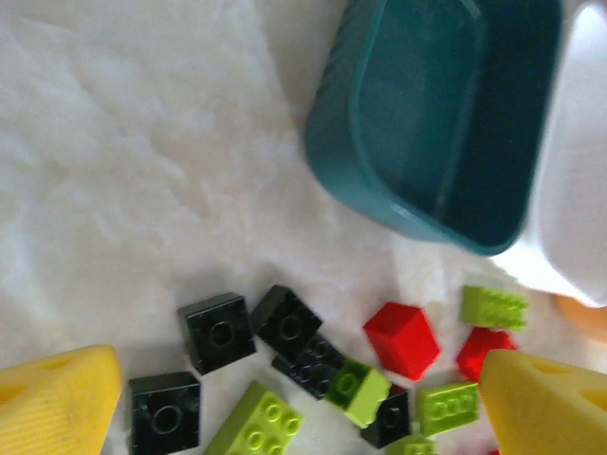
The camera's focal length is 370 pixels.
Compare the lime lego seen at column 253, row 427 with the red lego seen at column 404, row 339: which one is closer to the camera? The lime lego.
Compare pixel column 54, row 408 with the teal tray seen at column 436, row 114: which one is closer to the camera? Pixel column 54, row 408.
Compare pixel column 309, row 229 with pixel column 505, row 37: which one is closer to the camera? Pixel column 309, row 229.
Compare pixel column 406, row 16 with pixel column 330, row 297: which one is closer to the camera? Pixel column 330, row 297.
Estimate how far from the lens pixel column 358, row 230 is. 10 inches.
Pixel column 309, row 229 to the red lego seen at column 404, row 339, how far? 4 inches.
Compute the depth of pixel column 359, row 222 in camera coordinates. 10 inches.
